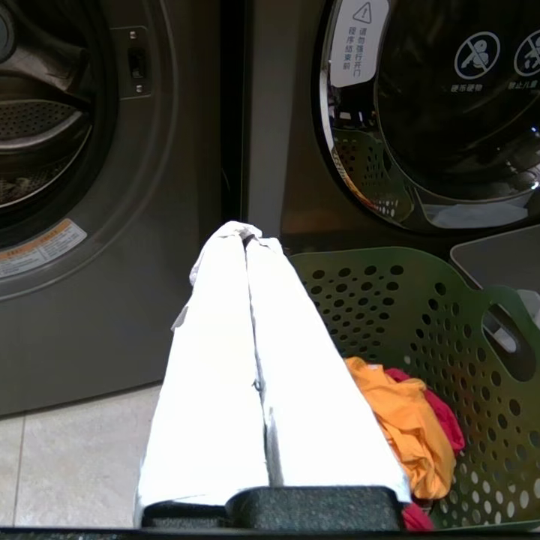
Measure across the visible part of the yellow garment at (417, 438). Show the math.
Actual size: about 18.1 cm
Edge pixels: (380, 365), (446, 493)
Size in pixels = sqrt((446 - 380)^2 + (493 - 365)^2) = 144 px
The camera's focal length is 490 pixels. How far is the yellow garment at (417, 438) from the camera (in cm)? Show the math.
Depth = focal length * actual size / size in pixels = 490 * 18.1 / 144 = 61.6 cm
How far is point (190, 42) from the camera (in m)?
0.541
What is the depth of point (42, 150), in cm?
105.8
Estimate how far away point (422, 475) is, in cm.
62.0
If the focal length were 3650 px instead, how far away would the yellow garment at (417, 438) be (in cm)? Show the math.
Depth = focal length * actual size / size in pixels = 3650 * 18.1 / 144 = 458.8 cm
